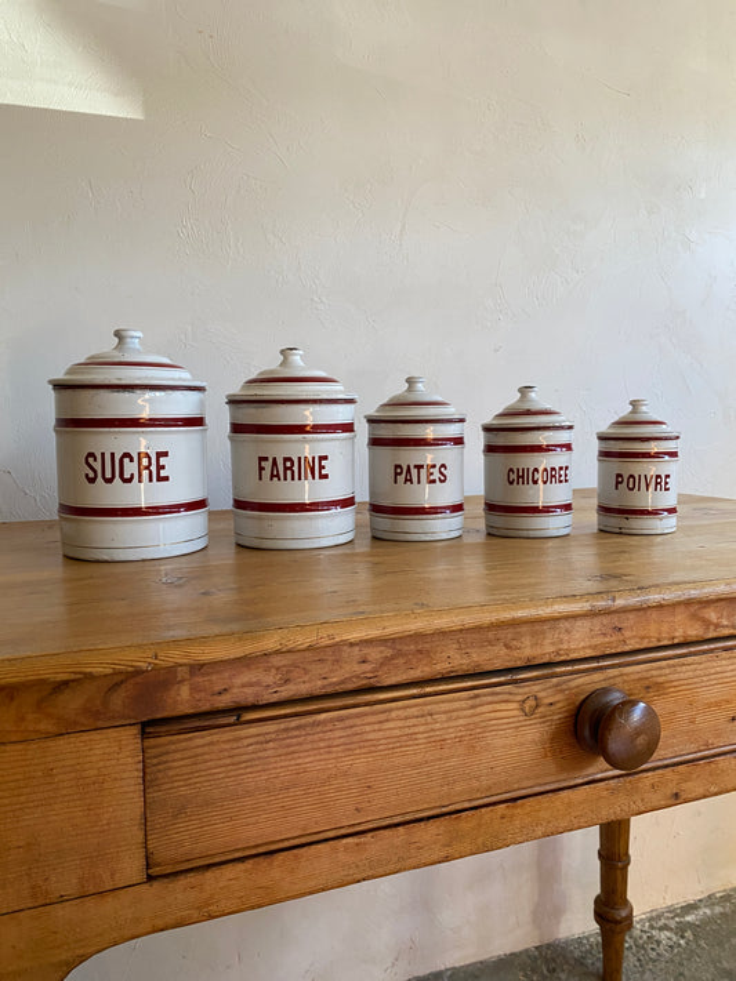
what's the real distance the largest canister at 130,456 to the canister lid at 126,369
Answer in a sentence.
The distance from the largest canister at 130,456 to the canister lid at 126,369 is 77 millimeters.
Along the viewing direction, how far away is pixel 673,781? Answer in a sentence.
Seen from the camera, pixel 673,781 lies at a depth of 860 millimeters.
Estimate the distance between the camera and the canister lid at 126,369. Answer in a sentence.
The range from the camera to the canister lid at 126,369 is 912 millimeters.
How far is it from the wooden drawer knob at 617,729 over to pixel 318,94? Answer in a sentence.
Measured point to point, the wooden drawer knob at 617,729 and pixel 318,94 are 886 millimeters apart.
